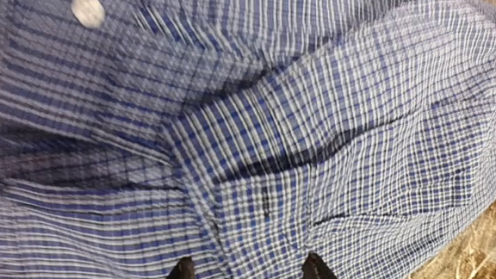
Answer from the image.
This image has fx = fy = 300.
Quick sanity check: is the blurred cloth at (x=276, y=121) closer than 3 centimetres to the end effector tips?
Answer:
No.
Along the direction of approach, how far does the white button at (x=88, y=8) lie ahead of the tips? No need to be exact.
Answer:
3 inches.
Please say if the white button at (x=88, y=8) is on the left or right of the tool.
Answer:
Left.
